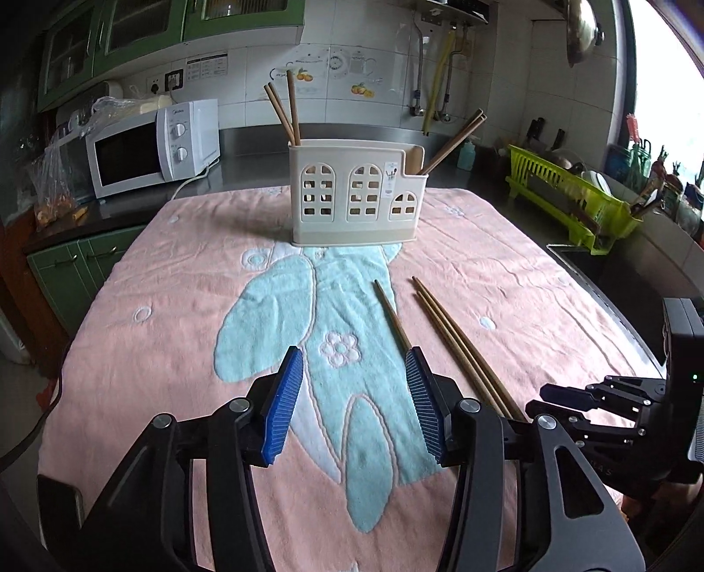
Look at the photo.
Please report the distance between the lens and point (208, 396). (in cm) Roughly is fine.
about 19cm

Please report the distance between the lens and point (176, 288). (in cm) Roughly is fine.
about 29cm

Please report the distance between the lens and point (525, 148). (in cm) Roughly is fine.
about 97cm

Please report the distance between the lens and point (304, 482). (in cm) Roughly is fine.
about 15cm

Please report the distance between the lens and point (291, 461). (in cm) Roughly is fine.
about 16cm

Please report the distance between the lens and point (559, 364). (in cm) Roughly is fine.
about 24cm

I want to know how far point (336, 196) is from the camera. (in cm) Roughly is fine.
about 35cm

Give the 3D distance separating point (291, 461) and point (336, 196). (in cm) Roughly is fine.
about 31cm

